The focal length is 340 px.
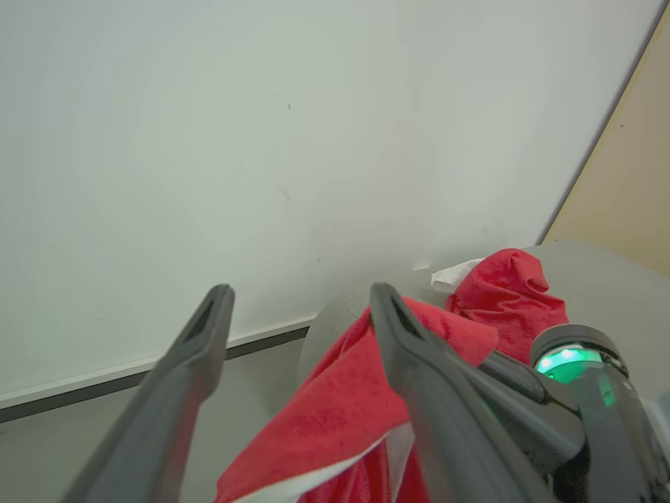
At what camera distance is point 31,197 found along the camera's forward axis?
1.435ft

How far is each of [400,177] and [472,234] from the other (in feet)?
1.713

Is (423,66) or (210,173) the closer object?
(210,173)

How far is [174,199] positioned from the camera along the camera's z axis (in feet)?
1.875

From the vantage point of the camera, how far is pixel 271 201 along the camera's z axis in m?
0.700

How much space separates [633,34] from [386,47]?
43.23 inches

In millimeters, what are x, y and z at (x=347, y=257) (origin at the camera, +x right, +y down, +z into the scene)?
(31, 16, 934)

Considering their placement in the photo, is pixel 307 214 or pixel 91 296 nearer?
pixel 91 296

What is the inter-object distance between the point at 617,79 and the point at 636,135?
28.1 cm

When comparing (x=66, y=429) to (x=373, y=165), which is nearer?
(x=66, y=429)

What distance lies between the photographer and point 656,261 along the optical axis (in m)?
1.143

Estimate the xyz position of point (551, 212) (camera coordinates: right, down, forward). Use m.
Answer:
(0.929, -0.166, 1.574)

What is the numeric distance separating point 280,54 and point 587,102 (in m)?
1.224

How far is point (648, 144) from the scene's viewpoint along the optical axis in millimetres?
1183

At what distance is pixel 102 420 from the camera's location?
0.608 meters

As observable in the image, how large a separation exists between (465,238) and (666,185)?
24.09 inches

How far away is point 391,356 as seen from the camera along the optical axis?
89 millimetres

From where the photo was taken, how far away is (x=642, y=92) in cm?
118.6

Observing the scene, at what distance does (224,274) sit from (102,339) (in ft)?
0.879

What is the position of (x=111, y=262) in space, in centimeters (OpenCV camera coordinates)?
(-39.1, 1.8, 54.9)

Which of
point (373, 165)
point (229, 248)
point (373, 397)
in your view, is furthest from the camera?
point (373, 165)

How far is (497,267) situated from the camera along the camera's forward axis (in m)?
0.539

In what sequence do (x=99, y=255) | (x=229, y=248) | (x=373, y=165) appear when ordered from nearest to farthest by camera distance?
(x=99, y=255) < (x=229, y=248) < (x=373, y=165)
